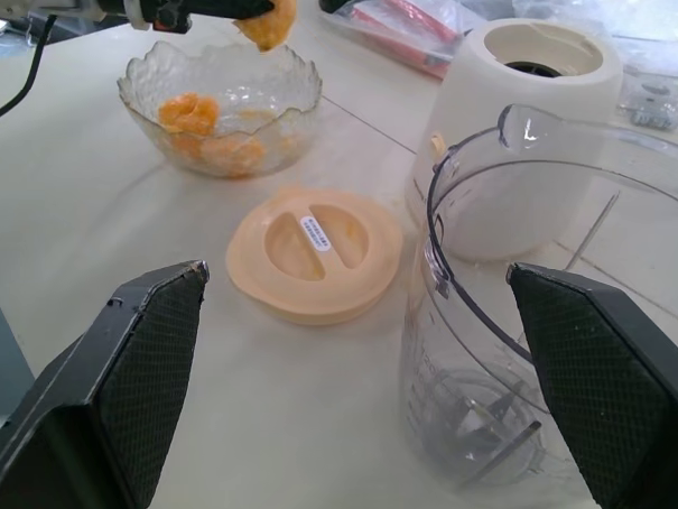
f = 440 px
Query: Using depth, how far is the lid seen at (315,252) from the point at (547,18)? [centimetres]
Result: Looks like 48.1 centimeters.
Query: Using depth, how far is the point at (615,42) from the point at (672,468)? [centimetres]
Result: Looks like 64.8 centimeters.
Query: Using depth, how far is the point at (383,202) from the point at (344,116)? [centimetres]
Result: Looks like 14.3 centimeters.
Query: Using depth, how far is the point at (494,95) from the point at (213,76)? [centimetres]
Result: Looks like 29.8 centimeters.
